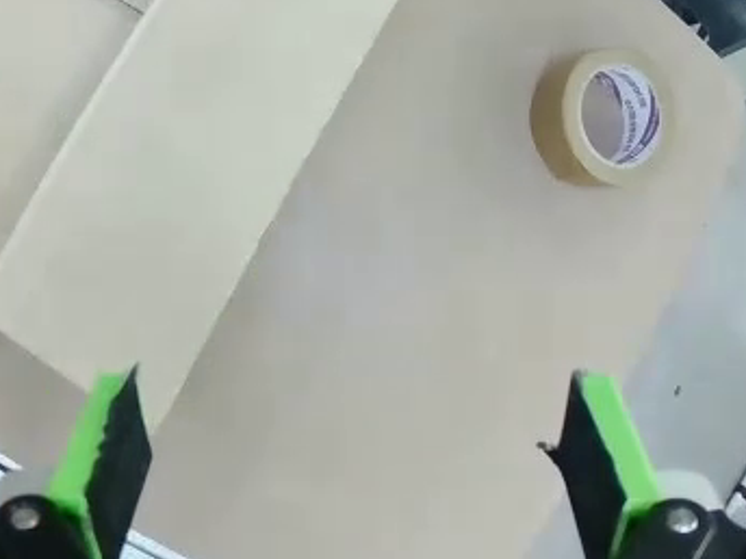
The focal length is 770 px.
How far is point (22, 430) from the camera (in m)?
0.50
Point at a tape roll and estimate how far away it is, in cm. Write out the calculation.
Pixel: (601, 107)
Endpoints: (601, 50), (601, 183)
Apparent size = 183 - 50 = 133 px
True size ≈ 10.2 cm
Depth = focal length * true size / apparent size = 770 * 10.2 / 133 = 59.1 cm
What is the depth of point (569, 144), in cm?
55.5
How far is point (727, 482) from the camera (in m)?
1.72
